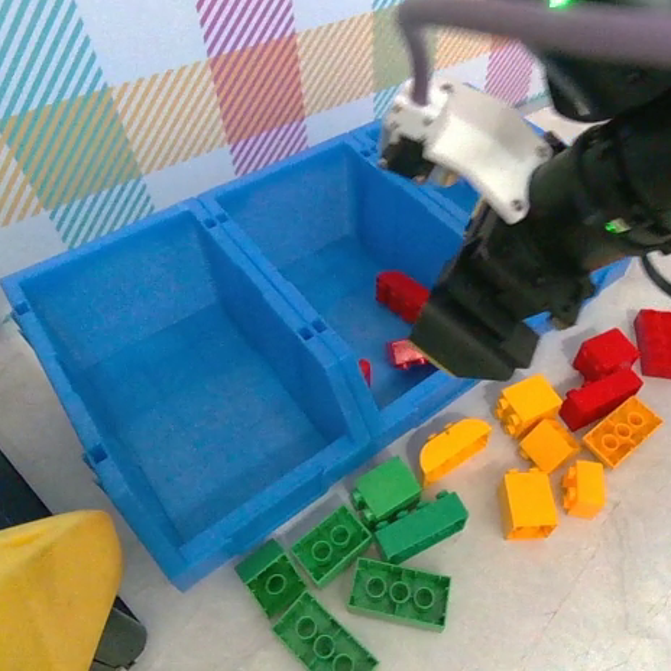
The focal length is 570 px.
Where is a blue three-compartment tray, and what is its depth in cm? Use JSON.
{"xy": [197, 337], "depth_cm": 50.6}
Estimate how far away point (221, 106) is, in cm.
53.2
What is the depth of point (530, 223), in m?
0.258
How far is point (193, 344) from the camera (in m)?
0.501
